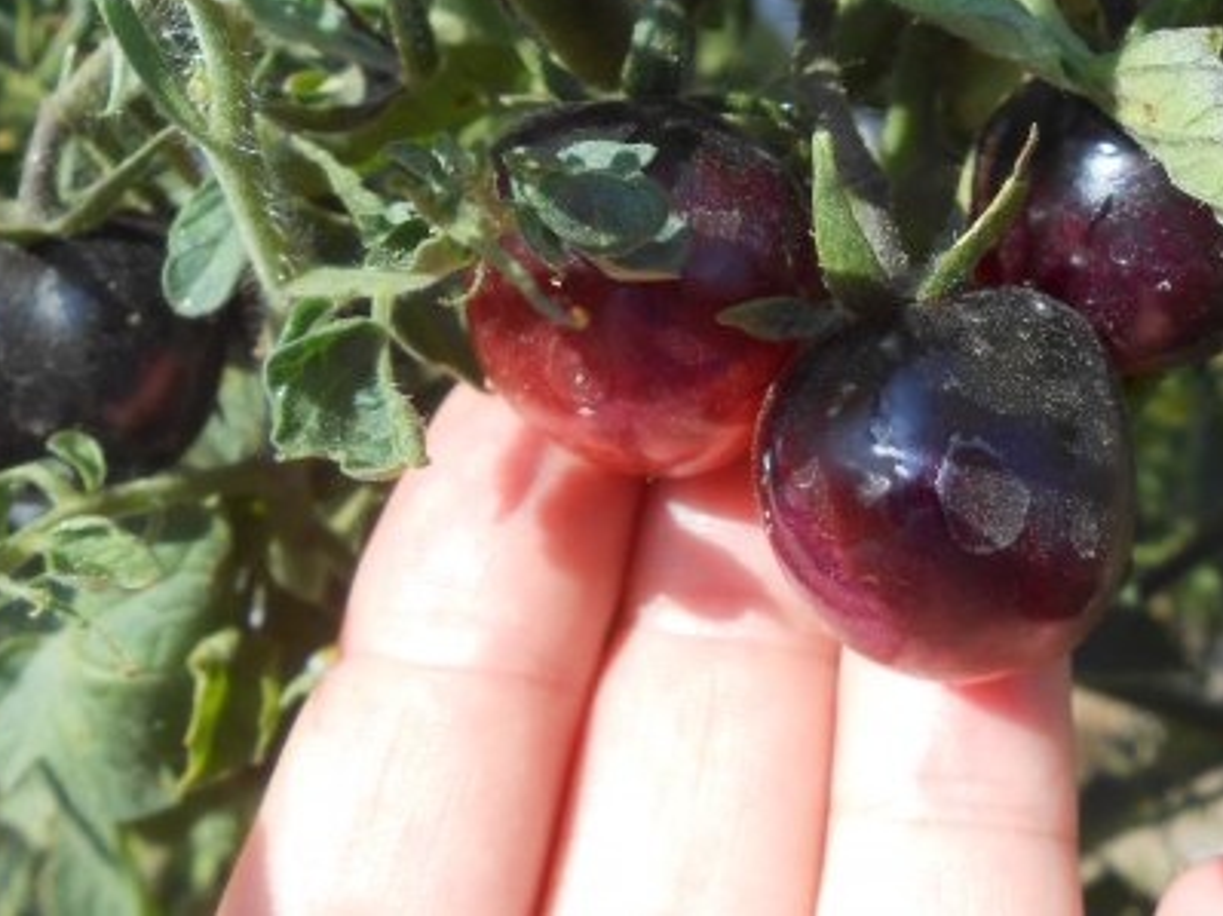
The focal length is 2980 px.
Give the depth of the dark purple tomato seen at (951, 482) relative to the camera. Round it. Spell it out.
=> Twenty-three centimetres.
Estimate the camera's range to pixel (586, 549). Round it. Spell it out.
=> Twenty-nine centimetres.
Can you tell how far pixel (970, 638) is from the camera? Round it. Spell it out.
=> Twenty-three centimetres.
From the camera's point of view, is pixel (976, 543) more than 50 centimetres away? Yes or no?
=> No.
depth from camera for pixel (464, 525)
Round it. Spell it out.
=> Twenty-nine centimetres.
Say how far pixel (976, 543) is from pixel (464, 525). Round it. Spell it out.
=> Eight centimetres.
